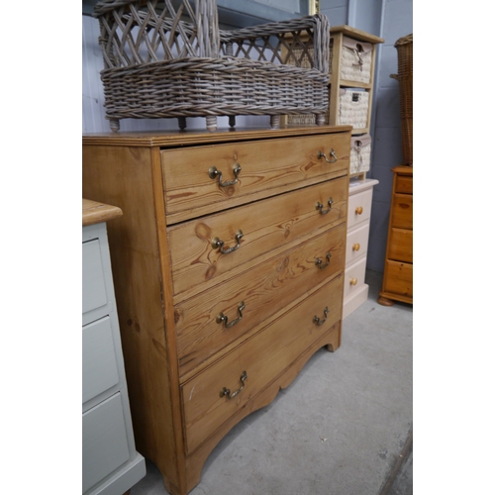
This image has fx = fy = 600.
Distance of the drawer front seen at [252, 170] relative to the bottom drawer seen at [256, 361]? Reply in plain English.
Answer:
The distance is about 73 centimeters.
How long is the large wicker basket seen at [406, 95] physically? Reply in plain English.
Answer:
It measures roughly 64 centimeters.
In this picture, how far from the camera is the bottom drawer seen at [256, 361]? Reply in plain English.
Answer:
About 229 centimeters from the camera.
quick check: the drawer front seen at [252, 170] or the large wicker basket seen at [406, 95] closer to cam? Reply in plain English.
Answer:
Going with the drawer front.
